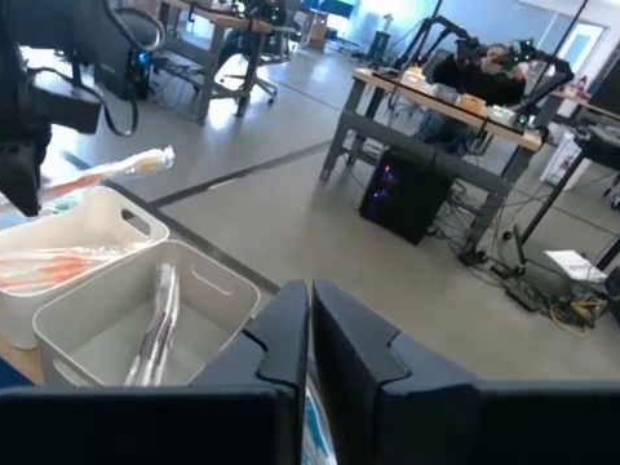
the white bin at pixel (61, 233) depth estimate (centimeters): 50
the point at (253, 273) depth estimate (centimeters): 202
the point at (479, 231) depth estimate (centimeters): 288
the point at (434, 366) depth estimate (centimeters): 6
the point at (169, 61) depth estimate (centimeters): 352
